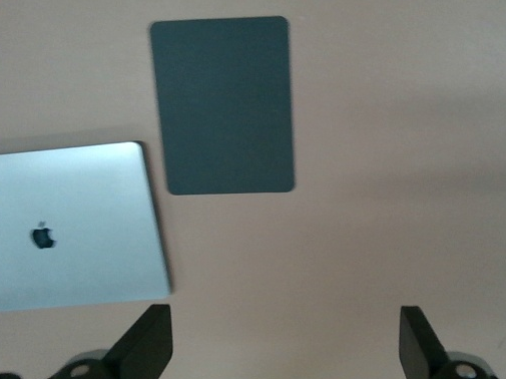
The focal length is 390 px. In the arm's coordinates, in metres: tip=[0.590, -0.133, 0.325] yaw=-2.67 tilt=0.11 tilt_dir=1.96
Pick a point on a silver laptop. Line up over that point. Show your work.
Silver laptop: at (73, 235)
Going straight down, the gripper lands at: (303, 178)
Offset right in the image ~ -0.299 m
Offset up in the image ~ -0.070 m
Image right, in the arm's axes = (cos(yaw), sin(yaw)) = (cos(-2.67), sin(-2.67)) = (-0.891, -0.454)
Image up, in the arm's axes = (-sin(yaw), cos(yaw)) = (0.454, -0.891)
Move = offset right * image right + offset up * image up = -0.299 * (-0.891, -0.454) + (-0.070) * (0.454, -0.891) = (0.235, 0.198) m
Target = tip + move = (0.590, -0.133) + (0.235, 0.198) = (0.825, 0.065) m
Length of the move = sqrt(0.235**2 + 0.198**2) = 0.307 m
Lined up already (within 0.02 m)? 0.307 >= 0.02, so no
